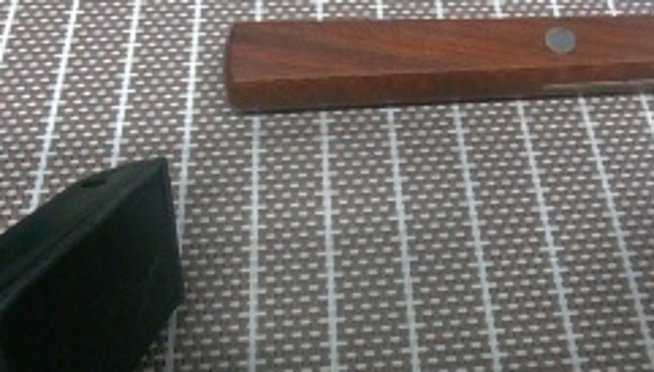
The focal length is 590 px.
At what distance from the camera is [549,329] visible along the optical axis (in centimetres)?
9.3

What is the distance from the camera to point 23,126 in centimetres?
12.0

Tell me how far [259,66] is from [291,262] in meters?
0.036

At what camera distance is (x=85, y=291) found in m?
0.070

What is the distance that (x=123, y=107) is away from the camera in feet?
0.394

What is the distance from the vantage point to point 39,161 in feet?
0.381

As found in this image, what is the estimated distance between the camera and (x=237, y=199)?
10.9 cm

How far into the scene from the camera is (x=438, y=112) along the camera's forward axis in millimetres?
113

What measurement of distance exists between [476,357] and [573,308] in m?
0.019

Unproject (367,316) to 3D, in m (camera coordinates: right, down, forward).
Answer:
(0.007, 0.021, 0.098)

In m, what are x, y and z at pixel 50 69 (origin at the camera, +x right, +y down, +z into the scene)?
(-0.054, -0.023, 0.125)

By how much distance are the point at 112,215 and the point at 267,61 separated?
0.150ft

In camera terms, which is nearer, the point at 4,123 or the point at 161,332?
the point at 161,332

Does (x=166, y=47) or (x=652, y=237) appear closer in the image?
(x=652, y=237)

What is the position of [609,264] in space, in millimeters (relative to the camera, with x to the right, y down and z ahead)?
(49, 14, 97)

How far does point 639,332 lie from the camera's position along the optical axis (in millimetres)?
91

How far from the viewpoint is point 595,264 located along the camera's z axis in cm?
9.7

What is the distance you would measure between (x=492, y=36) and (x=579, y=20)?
18mm

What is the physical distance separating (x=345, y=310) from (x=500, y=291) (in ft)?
0.085
